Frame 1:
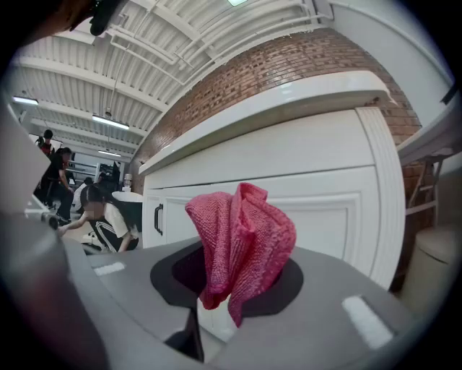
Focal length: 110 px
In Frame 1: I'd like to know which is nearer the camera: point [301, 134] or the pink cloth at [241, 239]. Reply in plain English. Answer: Should be the pink cloth at [241, 239].
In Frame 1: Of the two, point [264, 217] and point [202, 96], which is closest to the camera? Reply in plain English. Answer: Point [264, 217] is nearer the lens.
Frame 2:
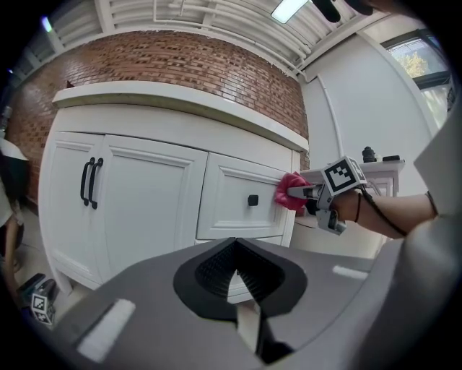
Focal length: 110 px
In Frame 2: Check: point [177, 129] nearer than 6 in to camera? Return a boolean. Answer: false
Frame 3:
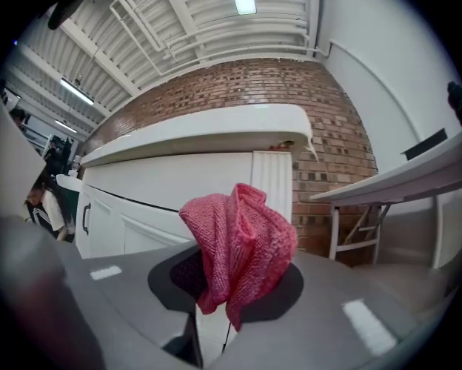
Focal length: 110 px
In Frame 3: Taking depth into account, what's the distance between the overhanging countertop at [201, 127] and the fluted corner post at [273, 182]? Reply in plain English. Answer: They're about 4.6 in apart.
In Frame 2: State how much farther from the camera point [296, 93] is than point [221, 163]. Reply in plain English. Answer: 32.5 in farther.
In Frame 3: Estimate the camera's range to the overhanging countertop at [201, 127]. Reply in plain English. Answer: It's 5.4 in away.
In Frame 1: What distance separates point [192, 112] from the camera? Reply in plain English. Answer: Roughly 50.5 in.
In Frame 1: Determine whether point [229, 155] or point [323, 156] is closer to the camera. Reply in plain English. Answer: It's point [323, 156].
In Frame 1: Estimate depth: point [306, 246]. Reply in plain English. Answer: Around 5.0 in.
